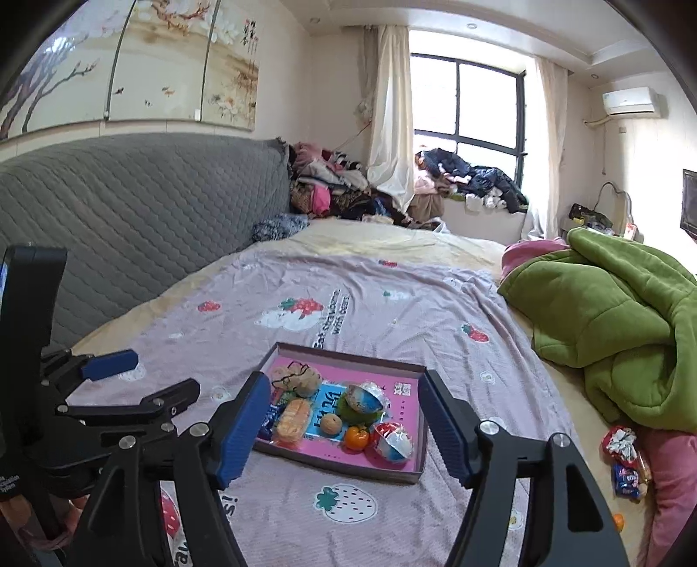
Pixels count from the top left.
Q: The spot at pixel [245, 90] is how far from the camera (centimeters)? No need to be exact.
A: 126 centimeters
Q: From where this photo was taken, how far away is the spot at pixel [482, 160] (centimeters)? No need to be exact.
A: 270 centimeters
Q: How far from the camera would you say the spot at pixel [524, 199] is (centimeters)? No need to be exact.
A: 237 centimeters
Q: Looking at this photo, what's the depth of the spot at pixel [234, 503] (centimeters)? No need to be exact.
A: 25 centimeters
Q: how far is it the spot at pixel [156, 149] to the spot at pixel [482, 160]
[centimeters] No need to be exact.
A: 340 centimeters
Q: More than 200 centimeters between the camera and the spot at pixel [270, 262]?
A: Nope
